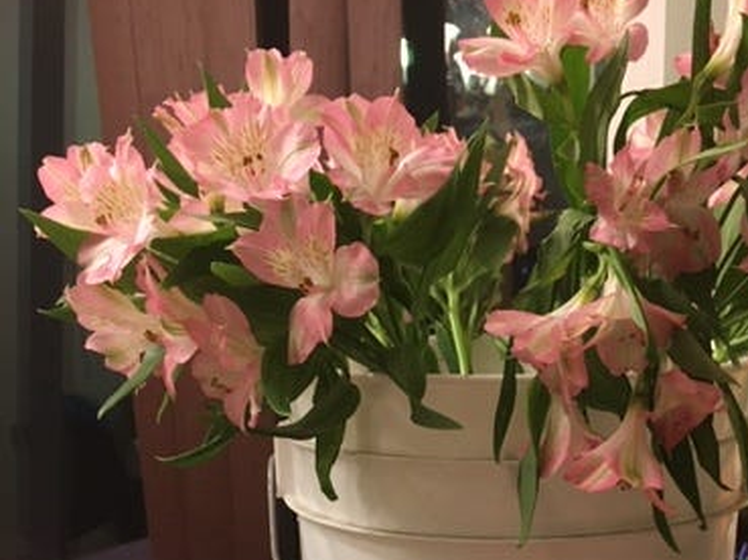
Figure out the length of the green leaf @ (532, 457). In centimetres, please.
9.1 centimetres

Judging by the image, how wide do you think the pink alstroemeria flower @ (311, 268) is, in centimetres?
6.9 centimetres

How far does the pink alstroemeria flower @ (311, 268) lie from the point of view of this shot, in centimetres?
102.4 centimetres

